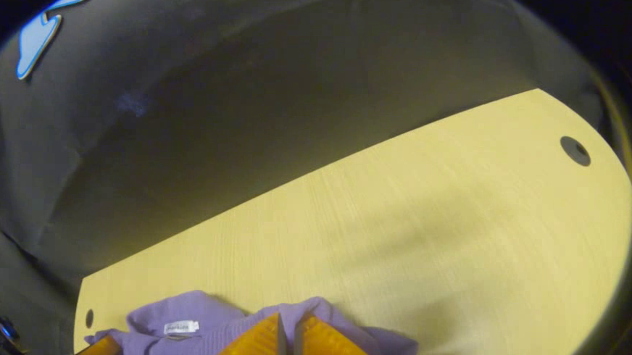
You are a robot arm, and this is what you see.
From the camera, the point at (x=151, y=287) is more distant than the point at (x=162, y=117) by 42 mm.
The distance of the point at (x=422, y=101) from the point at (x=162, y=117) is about 285 mm.
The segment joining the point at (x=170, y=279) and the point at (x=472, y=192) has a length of 365 mm.
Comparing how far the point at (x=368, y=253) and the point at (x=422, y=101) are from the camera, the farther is the point at (x=422, y=101).
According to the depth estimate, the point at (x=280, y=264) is 199 mm from the camera.
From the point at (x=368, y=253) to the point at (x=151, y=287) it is 294 mm.
